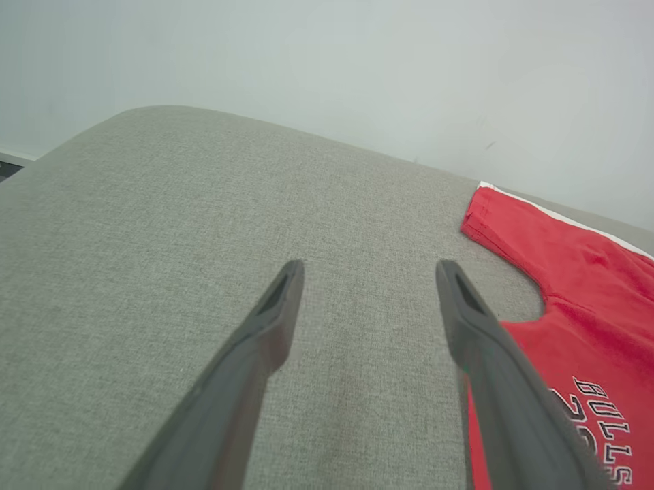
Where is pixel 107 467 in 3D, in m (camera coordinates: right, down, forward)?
(-0.088, 0.090, 0.139)

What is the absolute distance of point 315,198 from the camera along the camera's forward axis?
11.04 inches

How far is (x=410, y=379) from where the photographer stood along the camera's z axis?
179 mm

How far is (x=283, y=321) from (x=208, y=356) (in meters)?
0.108

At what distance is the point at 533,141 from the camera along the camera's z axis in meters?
0.520

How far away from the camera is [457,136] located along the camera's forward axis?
1.751ft

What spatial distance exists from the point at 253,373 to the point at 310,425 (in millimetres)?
104

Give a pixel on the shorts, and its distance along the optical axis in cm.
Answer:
(649,354), 19.5 cm

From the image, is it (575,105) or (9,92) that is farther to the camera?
(9,92)

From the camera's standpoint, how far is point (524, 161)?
54.5 centimetres

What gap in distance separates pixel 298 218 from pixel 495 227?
7.29 inches

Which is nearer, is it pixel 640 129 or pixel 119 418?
pixel 119 418

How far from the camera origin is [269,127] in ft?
1.287

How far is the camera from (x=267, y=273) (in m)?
0.214

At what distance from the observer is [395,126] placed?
1.771 ft

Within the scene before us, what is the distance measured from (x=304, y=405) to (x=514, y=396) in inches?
4.82

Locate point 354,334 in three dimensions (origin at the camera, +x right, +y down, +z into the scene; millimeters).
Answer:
(16, 52, 193)

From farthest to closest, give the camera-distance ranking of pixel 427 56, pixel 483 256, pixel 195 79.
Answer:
pixel 195 79 → pixel 427 56 → pixel 483 256
